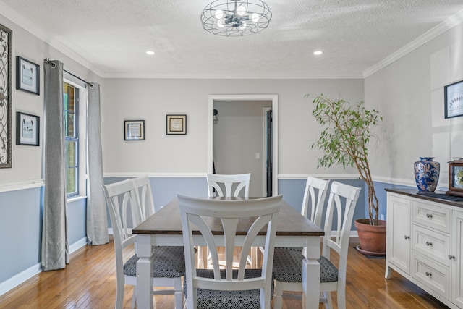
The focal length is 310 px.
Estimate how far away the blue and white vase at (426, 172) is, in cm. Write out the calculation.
Opposite edges: (427, 156), (427, 192)
Physical size ≈ 30.6 cm
Size in the image = 192 - 156 = 36 px
Distance from the camera = focal length * physical size / size in the image = 310 * 30.6 / 36 = 263.5 cm
